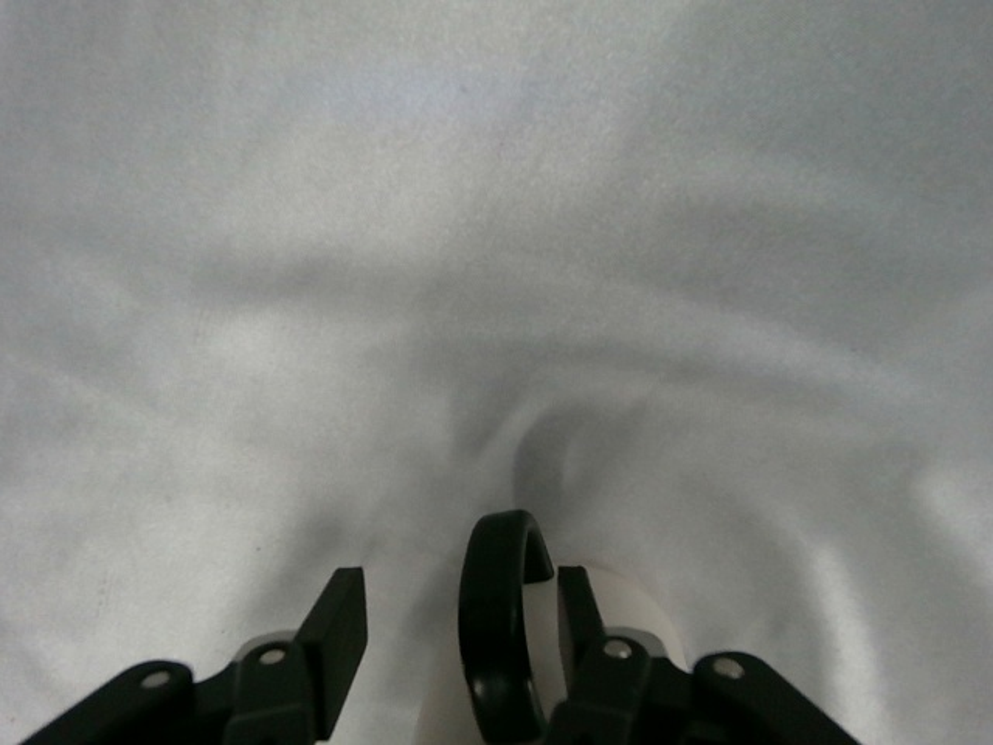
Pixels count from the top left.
the cloth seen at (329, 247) side-to-side offset from the jaws (centimetres; use signs: + is right) = -4
Wrist-cam up/down from the gripper's centerline toward the cloth = up
viewer distance to the cloth (centimetres) = 17
